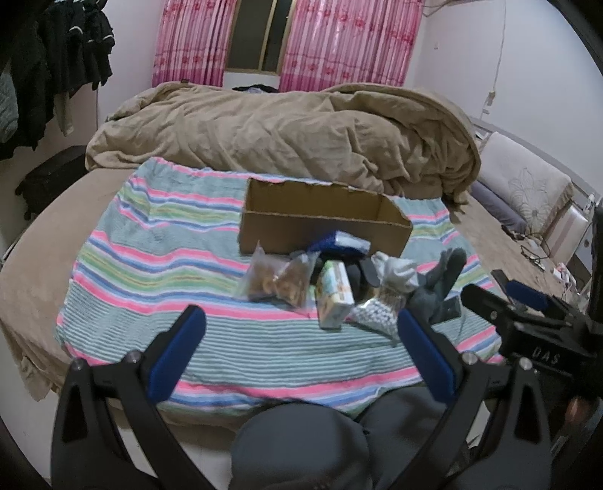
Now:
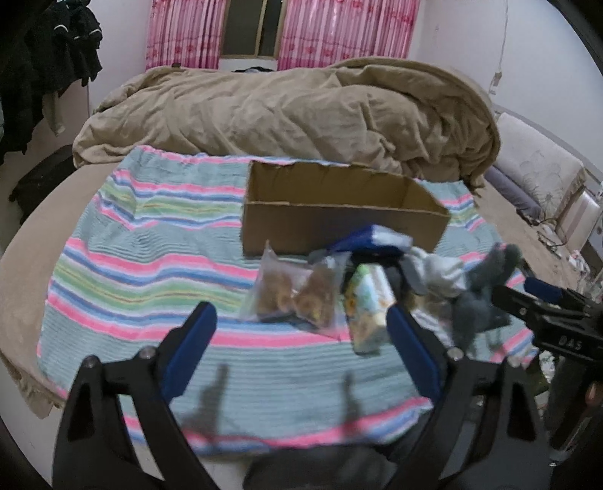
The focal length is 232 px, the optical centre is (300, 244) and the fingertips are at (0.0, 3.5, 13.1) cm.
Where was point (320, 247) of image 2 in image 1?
[300, 248]
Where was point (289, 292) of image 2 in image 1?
[272, 278]
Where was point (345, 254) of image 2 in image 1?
[316, 253]
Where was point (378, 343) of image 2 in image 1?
[336, 320]
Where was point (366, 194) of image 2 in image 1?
[346, 208]
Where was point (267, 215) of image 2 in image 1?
[260, 222]
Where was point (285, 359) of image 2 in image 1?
[267, 328]
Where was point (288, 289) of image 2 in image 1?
[271, 276]
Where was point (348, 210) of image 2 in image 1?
[322, 220]
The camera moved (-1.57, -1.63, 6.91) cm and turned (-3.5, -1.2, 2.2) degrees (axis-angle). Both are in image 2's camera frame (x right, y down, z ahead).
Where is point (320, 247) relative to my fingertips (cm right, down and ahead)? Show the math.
Same point in image 1: (300, 248)
Lens distortion: small
Without the rotation = (300, 248) rotated by (3.5, 1.2, -2.2) degrees = (305, 234)
Shift in x = 305 - 320 = -15 px
Pixels from centre = 305 - 300 = 5 px
Depth = (focal length * move right - pixels from centre * move ahead) / shift = (232 * (-1.57) - 5 * 6.91) / (-15) = (-364.24 - 34.55) / (-15) = -398.79 / (-15) = 26.6 cm
Right of the camera = (x - centre x) * depth / focal length = (320 - 300) * 26.6 / 232 = 2.3 cm
Down from the camera = (y - centre y) * depth / focal length = (247 - 244) * 26.6 / 232 = 0.3 cm
From the fingertips = (right, down, depth) - fingertips = (2.3, 0.3, 26.6) - (0.0, 3.5, 13.1) = (2.3, -3.2, 13.5) cm
Between the fingers? no
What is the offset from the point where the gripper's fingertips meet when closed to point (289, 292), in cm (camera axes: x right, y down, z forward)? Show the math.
Same point in image 1: (272, 278)
Lens distortion: small
Without the rotation = (272, 278) rotated by (3.5, 1.2, -2.2) degrees = (278, 265)
Shift in y = 265 - 292 = -27 px
Pixels from centre = 265 - 244 = 21 px
Depth = (focal length * move down - pixels from centre * move ahead) / shift = (232 * (-1.63) - 21 * 6.91) / (-27) = (-378.16 - 145.11) / (-27) = -523.27 / (-27) = 19.4 cm
Right of the camera = (x - centre x) * depth / focal length = (289 - 300) * 19.4 / 232 = -0.9 cm
Down from the camera = (y - centre y) * depth / focal length = (292 - 244) * 19.4 / 232 = 4.0 cm
From the fingertips = (right, down, depth) - fingertips = (-0.9, 4.0, 19.4) - (0.0, 3.5, 13.1) = (-0.9, 0.5, 6.3) cm
Between the fingers? no
